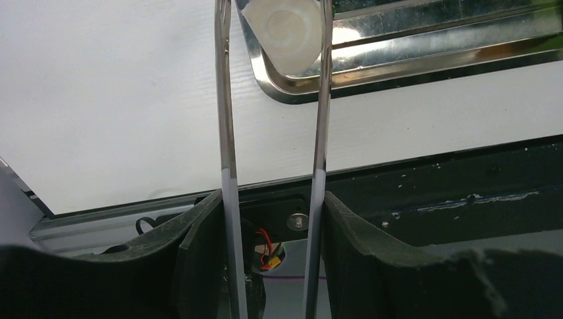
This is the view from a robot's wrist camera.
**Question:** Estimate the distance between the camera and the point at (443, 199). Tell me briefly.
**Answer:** It's about 33.5 centimetres away.

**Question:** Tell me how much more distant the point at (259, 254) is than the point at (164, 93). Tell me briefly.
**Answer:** My estimate is 9.8 centimetres.

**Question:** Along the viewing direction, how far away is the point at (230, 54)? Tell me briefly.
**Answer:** It's 25.4 centimetres away.

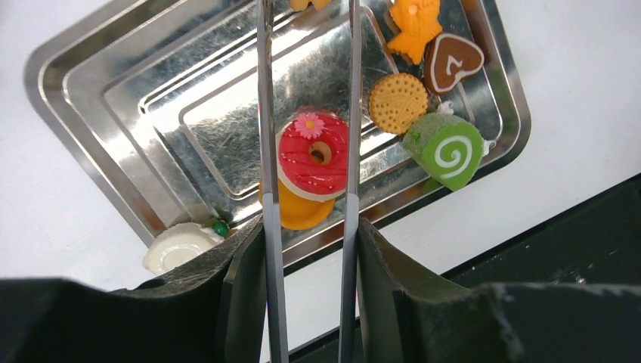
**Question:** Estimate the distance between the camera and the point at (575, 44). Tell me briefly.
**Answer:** It's about 26.9 centimetres away.

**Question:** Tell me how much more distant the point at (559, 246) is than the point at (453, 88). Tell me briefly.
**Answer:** My estimate is 6.7 centimetres.

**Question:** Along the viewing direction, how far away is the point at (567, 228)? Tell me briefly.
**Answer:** It's 32.4 centimetres away.

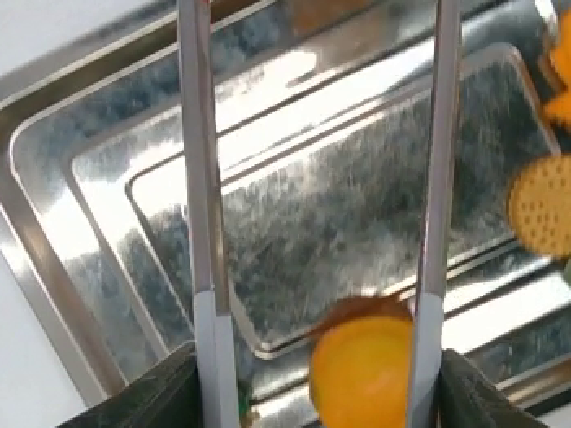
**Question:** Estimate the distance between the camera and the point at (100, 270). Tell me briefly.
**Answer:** It's about 35.7 centimetres away.

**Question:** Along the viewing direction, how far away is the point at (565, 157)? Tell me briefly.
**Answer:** It's 32.5 centimetres away.

